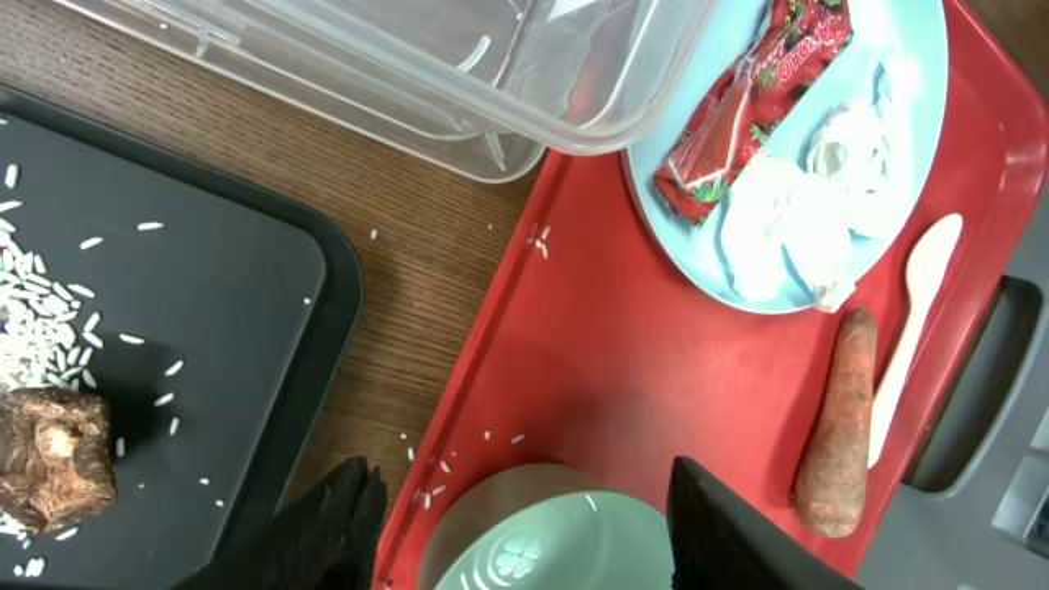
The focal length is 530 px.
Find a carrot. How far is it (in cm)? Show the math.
Location: (831, 476)
Edges: (826, 534), (848, 313)
Apparent span = √((848 - 826)² + (534 - 313)²) = 222 px
Actual span ≈ 12.2 cm
Depth = focal length · actual span / apparent span = 530 · 12.2 / 222 = 29.1 cm
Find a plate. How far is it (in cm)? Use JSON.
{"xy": [890, 30], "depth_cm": 25.0}
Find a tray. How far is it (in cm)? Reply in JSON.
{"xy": [613, 367], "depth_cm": 24.7}
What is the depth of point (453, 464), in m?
0.227
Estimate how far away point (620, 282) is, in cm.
23.9
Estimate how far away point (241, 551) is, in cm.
6.1
